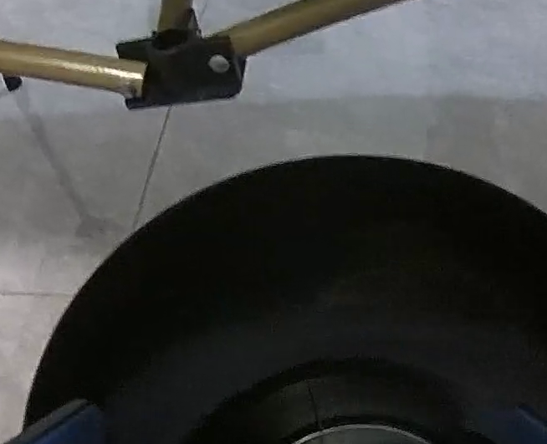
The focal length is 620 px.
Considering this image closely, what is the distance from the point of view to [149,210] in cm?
62.5

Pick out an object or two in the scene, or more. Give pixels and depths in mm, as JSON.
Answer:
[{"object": "grey tiled floor", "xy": [529, 138], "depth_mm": 618}, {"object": "tall black round trash bin", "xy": [349, 268], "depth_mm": 281}]

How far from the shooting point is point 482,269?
0.838ft

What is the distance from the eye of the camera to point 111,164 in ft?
2.226

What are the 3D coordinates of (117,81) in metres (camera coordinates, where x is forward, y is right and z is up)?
(0.240, -0.063, 0.057)

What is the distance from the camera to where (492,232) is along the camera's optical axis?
241 mm

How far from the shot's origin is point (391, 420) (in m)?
0.436

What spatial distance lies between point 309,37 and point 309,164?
56.3 cm

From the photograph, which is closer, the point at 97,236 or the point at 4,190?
the point at 97,236

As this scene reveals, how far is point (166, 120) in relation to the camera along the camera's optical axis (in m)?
0.710

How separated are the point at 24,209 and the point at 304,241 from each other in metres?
0.482

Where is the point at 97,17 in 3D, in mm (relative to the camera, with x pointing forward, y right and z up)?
(887, -269, 313)

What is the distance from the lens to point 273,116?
0.686 meters

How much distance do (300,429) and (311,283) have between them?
0.200m

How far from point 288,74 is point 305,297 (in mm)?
492

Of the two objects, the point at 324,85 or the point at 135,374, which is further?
the point at 324,85

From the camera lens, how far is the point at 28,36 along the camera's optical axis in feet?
2.933

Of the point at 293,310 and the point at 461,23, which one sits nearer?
the point at 293,310
